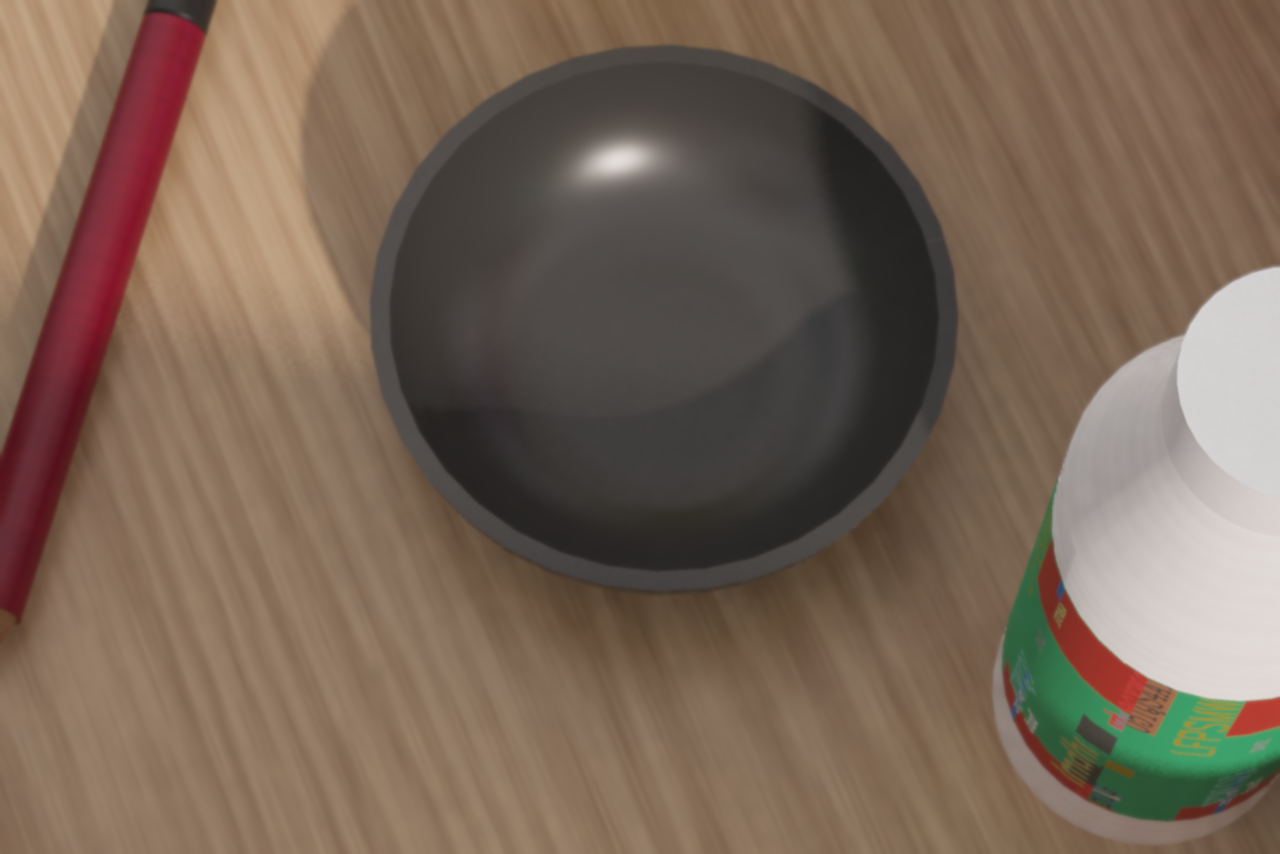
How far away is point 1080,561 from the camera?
45.1 centimetres

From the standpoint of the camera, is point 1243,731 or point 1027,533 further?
point 1027,533

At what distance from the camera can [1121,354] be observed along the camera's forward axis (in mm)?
562

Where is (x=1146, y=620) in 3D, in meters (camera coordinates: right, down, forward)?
(0.064, 0.025, 0.446)

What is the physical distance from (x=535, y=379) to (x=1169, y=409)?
15.6 cm

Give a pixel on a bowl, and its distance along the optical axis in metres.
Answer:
(663, 319), 0.559 metres

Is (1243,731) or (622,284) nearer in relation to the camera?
(1243,731)

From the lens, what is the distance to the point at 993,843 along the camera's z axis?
534 mm

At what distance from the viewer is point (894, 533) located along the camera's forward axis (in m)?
0.551

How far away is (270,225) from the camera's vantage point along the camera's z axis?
569mm

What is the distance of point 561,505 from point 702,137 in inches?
2.54

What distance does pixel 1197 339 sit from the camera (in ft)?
1.370

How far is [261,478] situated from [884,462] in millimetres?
99

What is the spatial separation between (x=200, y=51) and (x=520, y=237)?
6.2 cm

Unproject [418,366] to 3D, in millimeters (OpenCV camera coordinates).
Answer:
(-34, -9, 544)

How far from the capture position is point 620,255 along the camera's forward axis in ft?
1.847

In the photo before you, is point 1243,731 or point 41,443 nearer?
point 1243,731

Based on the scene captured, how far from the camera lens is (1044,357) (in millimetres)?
562
